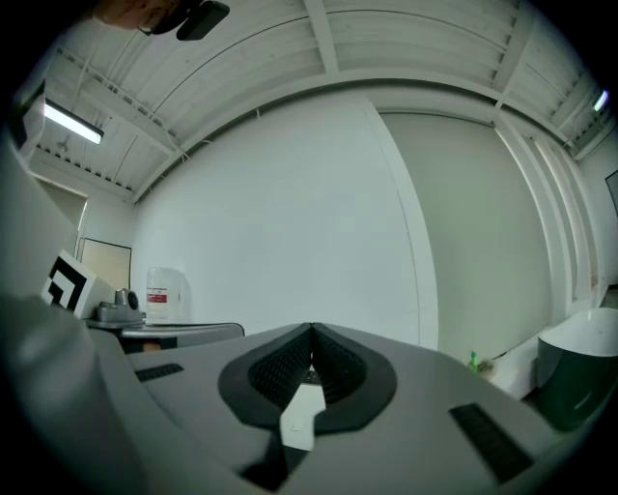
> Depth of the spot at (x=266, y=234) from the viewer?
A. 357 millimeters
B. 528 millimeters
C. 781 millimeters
C.
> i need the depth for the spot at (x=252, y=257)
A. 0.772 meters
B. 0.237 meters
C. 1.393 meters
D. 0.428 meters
A.
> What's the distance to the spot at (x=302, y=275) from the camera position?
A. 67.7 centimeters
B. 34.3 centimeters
A.
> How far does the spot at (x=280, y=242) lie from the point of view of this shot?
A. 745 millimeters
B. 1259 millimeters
A.
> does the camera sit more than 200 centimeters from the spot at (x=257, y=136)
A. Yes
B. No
B.
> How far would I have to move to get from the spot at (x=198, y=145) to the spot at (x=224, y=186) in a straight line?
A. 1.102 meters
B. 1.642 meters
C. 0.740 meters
A.
